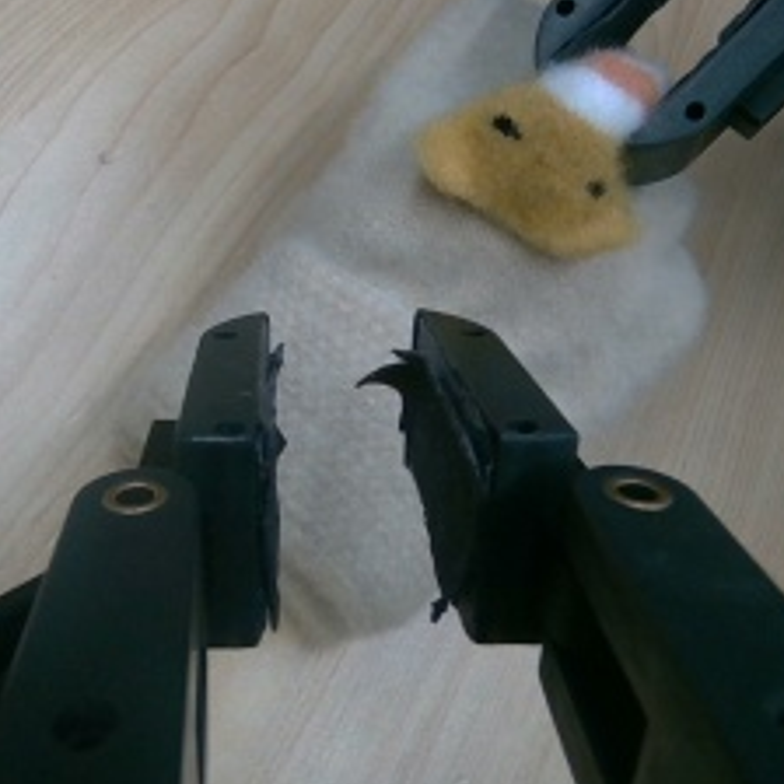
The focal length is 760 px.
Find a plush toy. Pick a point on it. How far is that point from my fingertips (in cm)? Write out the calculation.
Where the fingertips would meet: pixel (324, 359), depth ≈ 10.8 cm
Plush toy: pixel (519, 155), depth ≈ 13.3 cm
Forward = object depth - fingertip depth = 13.3 - 10.8 = 2.5 cm
Right of the fingertips ≈ 3.6 cm
Down from the fingertips ≈ -3.7 cm
Distance = sqrt(forward^2 + right^2 + down^2) = sqrt(2.5^2 + 3.6^2 + (-3.7)^2) = 5.7 cm
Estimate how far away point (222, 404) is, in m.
0.09
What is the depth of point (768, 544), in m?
0.22
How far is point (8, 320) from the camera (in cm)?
18.6
